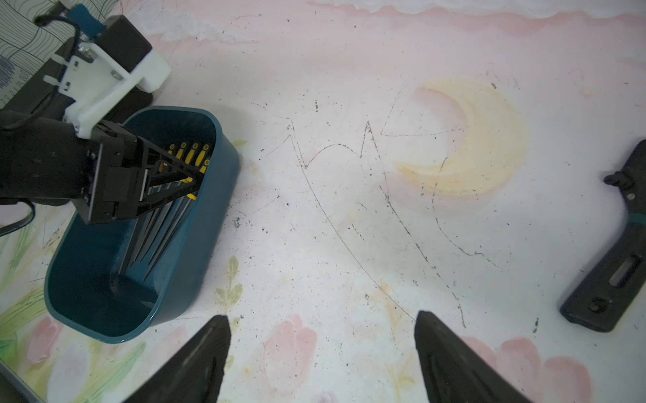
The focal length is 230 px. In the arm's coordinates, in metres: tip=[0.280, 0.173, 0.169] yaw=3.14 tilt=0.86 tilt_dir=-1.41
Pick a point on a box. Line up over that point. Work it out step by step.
Box: at (196, 244)
Spot straight below the gripper: (348, 307)
Error right in the image ≈ -0.161 m
Error up in the image ≈ 0.060 m
Image right, in the arm's axes = (cos(yaw), sin(yaw)) = (cos(3.14), sin(3.14)) = (-1.000, 0.002)
Image up, in the arm's axes = (-sin(yaw), cos(yaw)) = (-0.002, -1.000)
Move = error right * image right + error up * image up = -0.161 * (-1.000, 0.002) + 0.060 * (-0.002, -1.000) = (0.161, -0.060) m
Goal = tip + move = (0.280, 0.173) + (0.161, -0.060) = (0.441, 0.113) m
Length of the move = sqrt(0.161^2 + (-0.060)^2) = 0.172 m
Lined up to begin with (within 0.02 m)? 0.172 >= 0.02, so no
